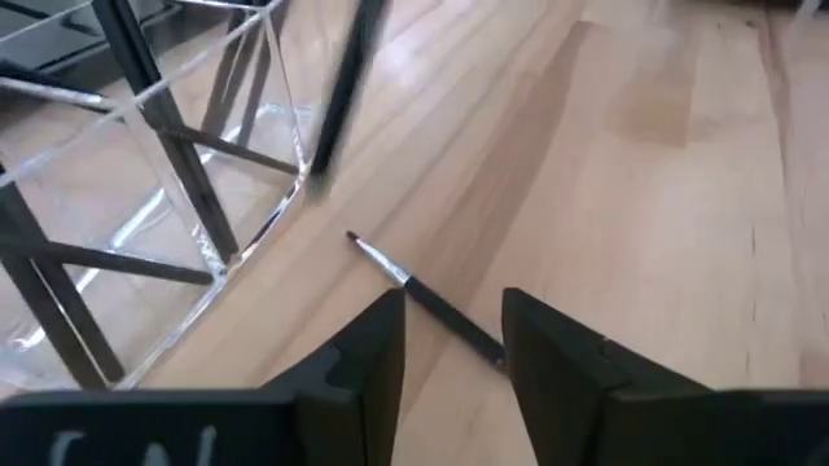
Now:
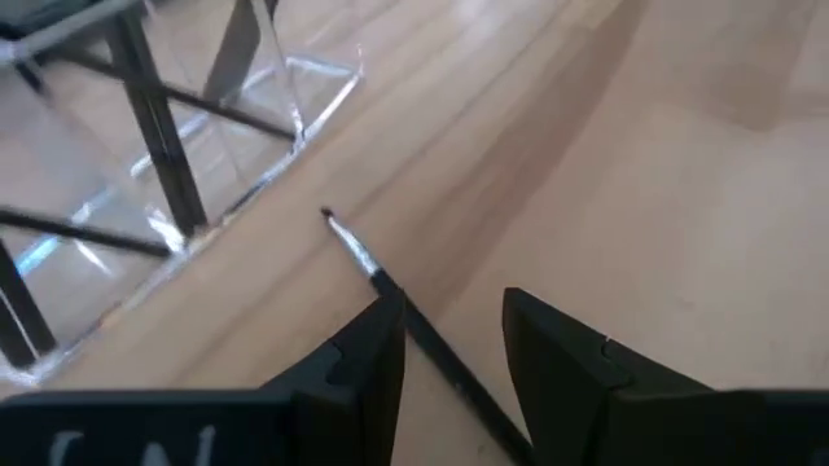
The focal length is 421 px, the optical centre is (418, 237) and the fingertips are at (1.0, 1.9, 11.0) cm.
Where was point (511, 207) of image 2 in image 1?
[505, 220]
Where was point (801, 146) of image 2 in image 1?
[703, 158]
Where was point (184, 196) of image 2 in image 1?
[220, 226]
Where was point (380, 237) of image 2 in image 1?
[404, 252]
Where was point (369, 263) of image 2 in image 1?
[401, 274]
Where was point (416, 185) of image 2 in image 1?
[424, 207]
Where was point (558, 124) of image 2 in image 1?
[527, 152]
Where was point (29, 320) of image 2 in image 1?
[99, 352]
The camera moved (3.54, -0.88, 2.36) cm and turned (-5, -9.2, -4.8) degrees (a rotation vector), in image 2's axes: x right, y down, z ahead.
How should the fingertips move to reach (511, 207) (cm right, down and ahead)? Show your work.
Same point in image 1: (505, 220)
Lens distortion: small
Corrected for the turn = (505, 220) rotated by (5, 9.2, 4.8) degrees = (582, 192)
Disparity in x = 582 - 511 = 71 px
Pixels from centre = 582 - 418 = 164 px
Depth = (focal length · move right - pixels from centre · move ahead) / disparity = (421 · 3.54 - 164 · 2.36) / 71 = (1490.34 - 387.04) / 71 = 1103.3 / 71 = 15.5 cm
Right of the camera = (x - centre x) · depth / focal length = (511 - 418) · 15.5 / 421 = 3.4 cm
Down from the camera = (y - centre y) · depth / focal length = (207 - 237) · 15.5 / 421 = -1.1 cm
Offset = (right, down, depth) - fingertips = (3.4, -1.1, 15.5) - (1.0, 1.9, 11.0) = (2.4, -3.0, 4.5) cm
Is that point where the fingertips would close? no
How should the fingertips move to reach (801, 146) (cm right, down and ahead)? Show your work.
Same point in image 1: (703, 158)
Lens distortion: small
Corrected for the turn = (703, 158) rotated by (5, 9.2, 4.8) degrees = (831, 137)
Disparity in x = 831 - 801 = 30 px
Pixels from centre = 831 - 418 = 413 px
Depth = (focal length · move right - pixels from centre · move ahead) / disparity = (421 · 3.54 - 413 · 2.36) / 30 = (1490.34 - 974.68) / 30 = 515.66 / 30 = 17.2 cm
Right of the camera ≈ 15.9 cm
Down from the camera ≈ -3.7 cm
Offset = (right, down, depth) - fingertips = (15.9, -3.7, 17.2) - (1.0, 1.9, 11.0) = (14.9, -5.6, 6.2) cm
Is that point where the fingertips would close? no
